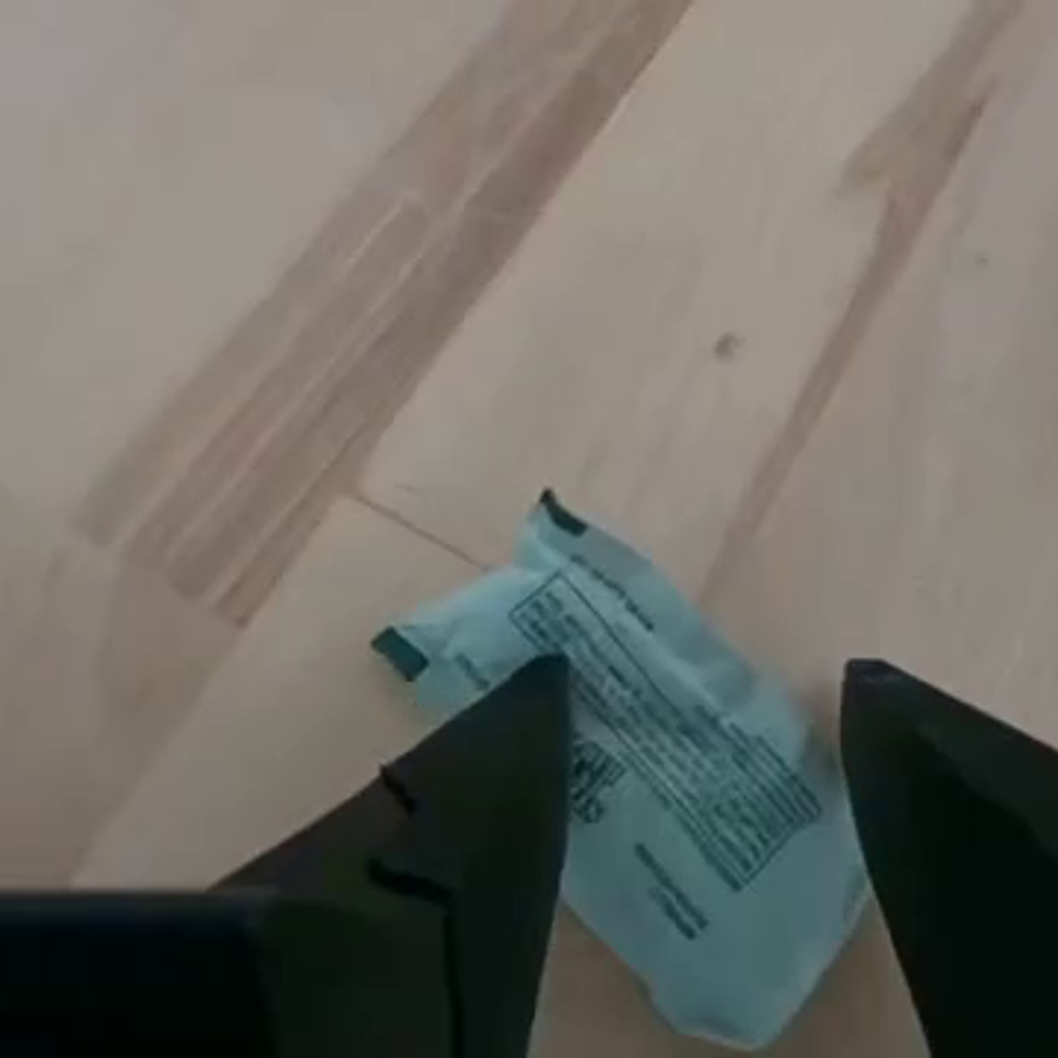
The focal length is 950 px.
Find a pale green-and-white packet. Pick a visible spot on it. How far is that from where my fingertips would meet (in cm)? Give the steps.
Where the fingertips would meet: pixel (702, 695), depth ≈ 10.9 cm
Pale green-and-white packet: pixel (650, 771), depth ≈ 10.4 cm
Forward = object depth - fingertip depth = 10.4 - 10.9 = -0.5 cm
Right of the fingertips ≈ -0.6 cm
Down from the fingertips ≈ 0.8 cm
Total distance = sqrt(forward^2 + right^2 + down^2) = sqrt((-0.5)^2 + (-0.6)^2 + 0.8^2) = 1.1 cm
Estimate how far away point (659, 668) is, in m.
0.107
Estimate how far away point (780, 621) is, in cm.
11.3
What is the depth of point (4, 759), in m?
0.104
